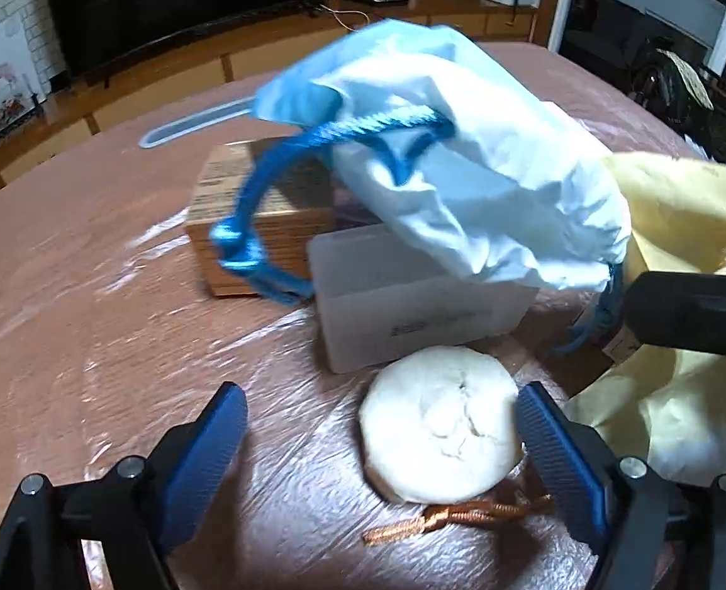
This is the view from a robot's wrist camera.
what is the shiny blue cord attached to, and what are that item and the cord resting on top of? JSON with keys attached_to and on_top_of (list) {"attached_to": "light blue and white bag", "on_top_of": ["wood-patterned box", "translucent plastic box"]}
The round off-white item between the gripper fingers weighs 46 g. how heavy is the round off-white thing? 46 g
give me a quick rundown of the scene A gripper is reaching over a brown, shiny-covered table with a round off-white item between its fingers. Behind that is a small pile of boxes with a light blue and white bag on top, and a pale yellow crumpled item sits on the right. A low wooden cabinet with a dark screen is in the background.
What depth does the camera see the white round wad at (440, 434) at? 4.3 inches, roughly.
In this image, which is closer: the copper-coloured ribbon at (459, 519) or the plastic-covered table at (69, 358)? The copper-coloured ribbon is closest.
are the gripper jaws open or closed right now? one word Open
